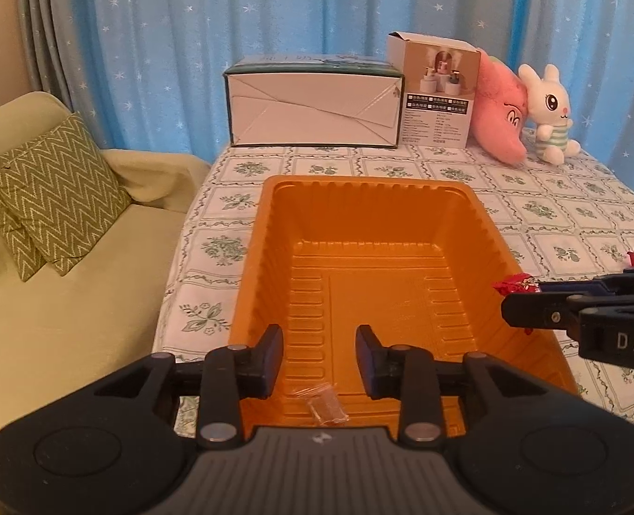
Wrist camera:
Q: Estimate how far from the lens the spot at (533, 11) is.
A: 52.0 centimetres.
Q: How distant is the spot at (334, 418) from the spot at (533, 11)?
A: 86.8 centimetres.
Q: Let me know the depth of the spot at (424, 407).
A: 6.9 centimetres.
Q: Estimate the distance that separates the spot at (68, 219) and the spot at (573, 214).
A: 115.8 centimetres.
